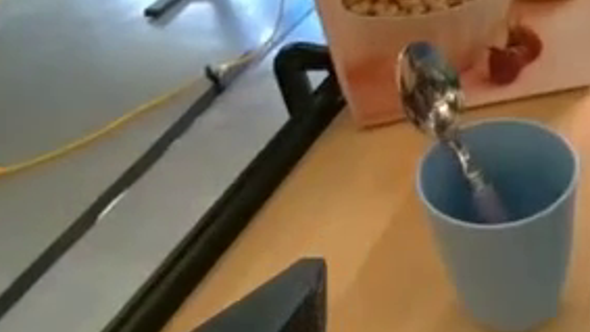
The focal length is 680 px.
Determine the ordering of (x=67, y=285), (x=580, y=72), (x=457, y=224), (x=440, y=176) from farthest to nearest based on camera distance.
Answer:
(x=67, y=285)
(x=580, y=72)
(x=440, y=176)
(x=457, y=224)

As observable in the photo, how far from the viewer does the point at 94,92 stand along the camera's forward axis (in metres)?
2.513

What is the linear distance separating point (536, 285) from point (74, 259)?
1689mm

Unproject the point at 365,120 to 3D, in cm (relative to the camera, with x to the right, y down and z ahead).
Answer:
(5.7, -3.6, 52.7)

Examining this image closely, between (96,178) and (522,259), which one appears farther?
(96,178)

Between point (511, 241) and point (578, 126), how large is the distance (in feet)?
0.697

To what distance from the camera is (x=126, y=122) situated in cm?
230.8

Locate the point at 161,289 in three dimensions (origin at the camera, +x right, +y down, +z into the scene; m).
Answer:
(-0.082, 0.078, 0.446)

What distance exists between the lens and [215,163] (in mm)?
2002

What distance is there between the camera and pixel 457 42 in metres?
0.480

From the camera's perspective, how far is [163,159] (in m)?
2.092

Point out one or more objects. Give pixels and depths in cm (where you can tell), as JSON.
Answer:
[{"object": "metal spoon", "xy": [445, 126], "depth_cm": 33.8}, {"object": "light blue cup", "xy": [497, 220]}]

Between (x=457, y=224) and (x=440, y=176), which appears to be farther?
(x=440, y=176)

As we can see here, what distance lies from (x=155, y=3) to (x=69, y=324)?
164.8 centimetres

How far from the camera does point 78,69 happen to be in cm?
269.1

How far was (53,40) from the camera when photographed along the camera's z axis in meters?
2.954

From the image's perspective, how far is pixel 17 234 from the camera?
6.616 feet

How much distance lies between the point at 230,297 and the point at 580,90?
299 millimetres
